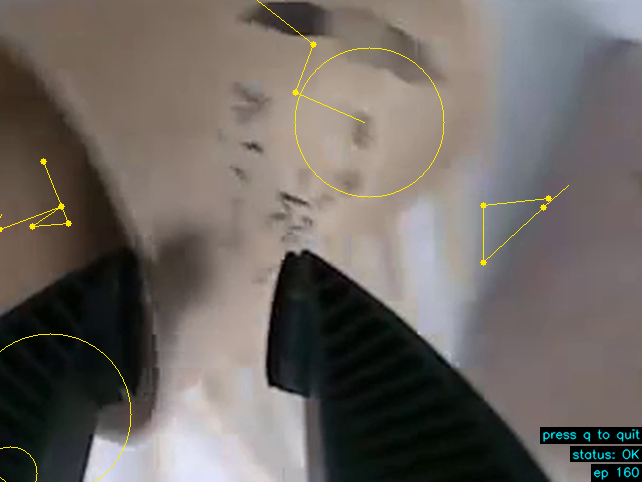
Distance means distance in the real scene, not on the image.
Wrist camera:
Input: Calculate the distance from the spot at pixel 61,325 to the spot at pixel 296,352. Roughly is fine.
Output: 3 centimetres.
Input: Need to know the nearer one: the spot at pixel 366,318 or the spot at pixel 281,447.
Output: The spot at pixel 366,318.
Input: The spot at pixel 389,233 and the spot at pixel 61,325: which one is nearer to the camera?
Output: The spot at pixel 61,325.
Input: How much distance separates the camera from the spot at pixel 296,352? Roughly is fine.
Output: 12 centimetres.
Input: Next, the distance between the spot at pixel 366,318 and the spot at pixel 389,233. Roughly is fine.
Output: 12 centimetres.
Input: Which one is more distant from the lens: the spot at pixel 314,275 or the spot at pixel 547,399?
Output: The spot at pixel 547,399.
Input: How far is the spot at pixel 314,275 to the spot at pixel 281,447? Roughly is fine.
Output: 11 centimetres.
